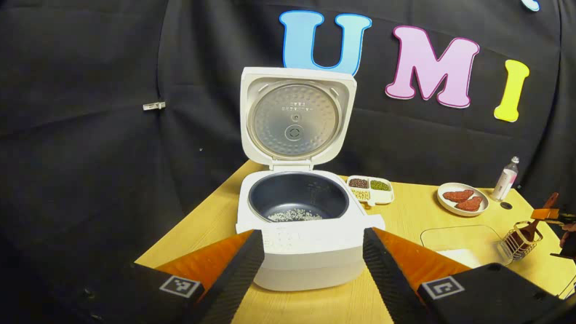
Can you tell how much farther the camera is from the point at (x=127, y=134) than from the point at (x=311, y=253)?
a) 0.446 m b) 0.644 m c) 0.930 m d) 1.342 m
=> a
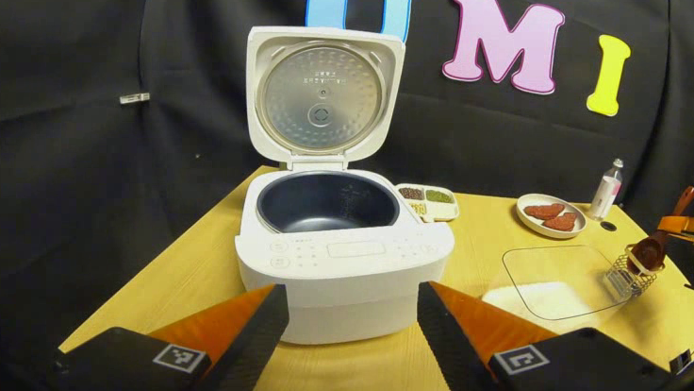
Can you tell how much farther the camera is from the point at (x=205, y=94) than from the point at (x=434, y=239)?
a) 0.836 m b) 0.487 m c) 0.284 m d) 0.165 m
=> b
